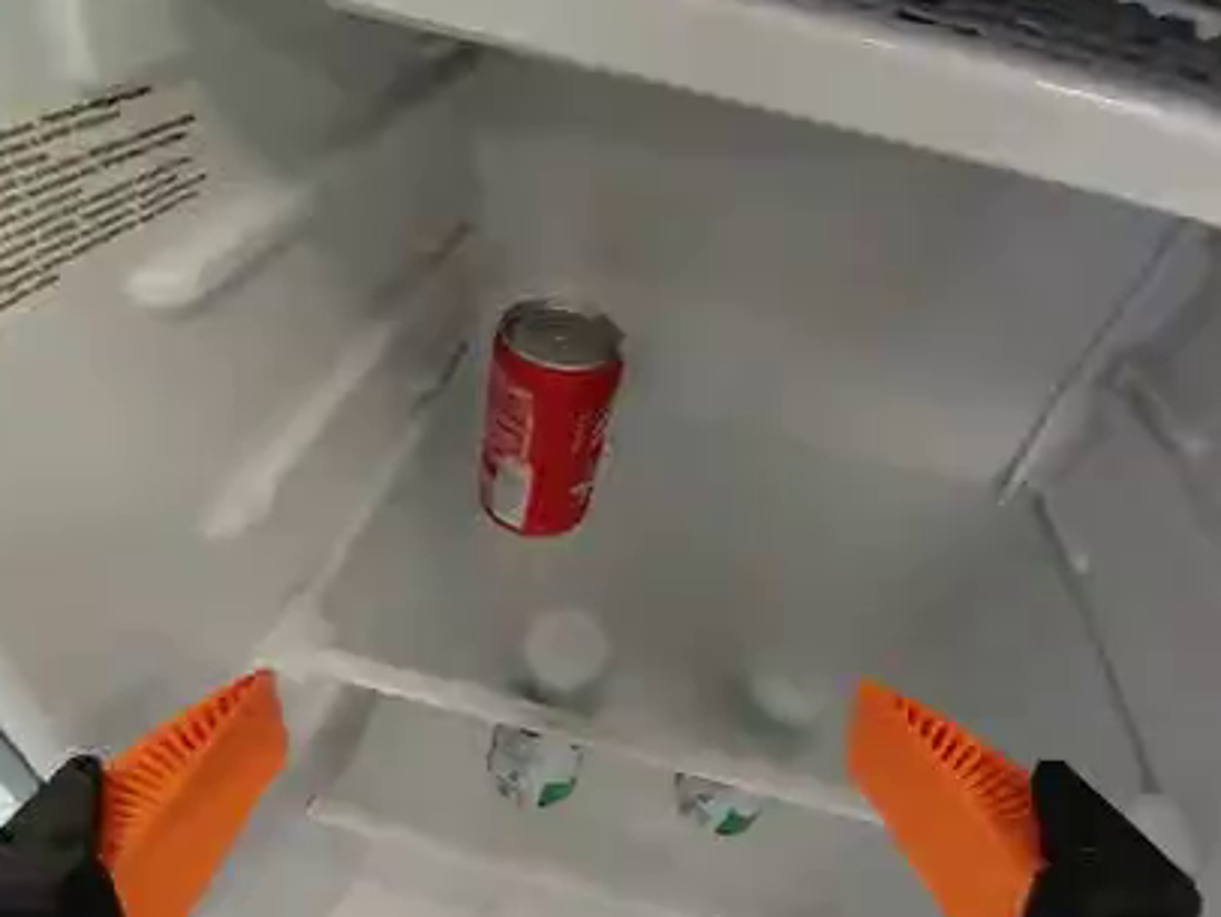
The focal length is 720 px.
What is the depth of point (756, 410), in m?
0.471
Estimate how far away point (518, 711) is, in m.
0.295
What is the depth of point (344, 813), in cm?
41.8
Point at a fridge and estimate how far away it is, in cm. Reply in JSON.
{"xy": [97, 157], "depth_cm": 15.2}
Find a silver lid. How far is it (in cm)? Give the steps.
Position in the image: (551, 332)
Edge pixels: (500, 335), (621, 335)
Apparent size = 621 - 500 = 121 px
Actual size ~ 5.2 cm
Distance = focal length * actual size / apparent size = 720 * 5.2 / 121 = 30.9 cm
